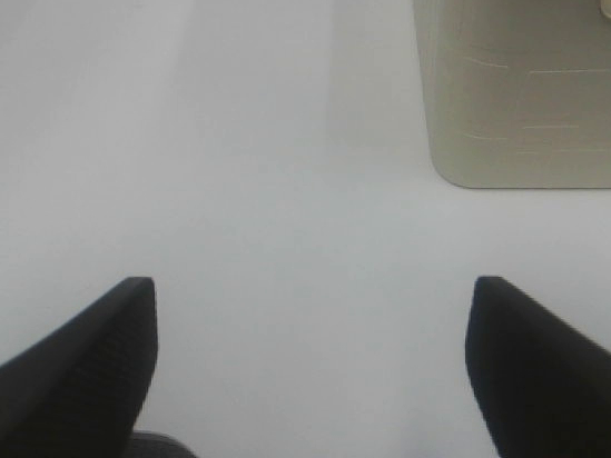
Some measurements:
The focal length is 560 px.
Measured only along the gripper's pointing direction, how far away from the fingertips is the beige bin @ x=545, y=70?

9.2 inches.

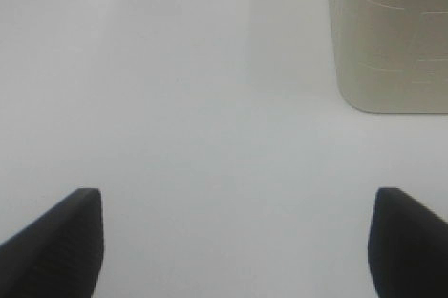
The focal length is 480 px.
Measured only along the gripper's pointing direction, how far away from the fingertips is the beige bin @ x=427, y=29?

9.6 inches.

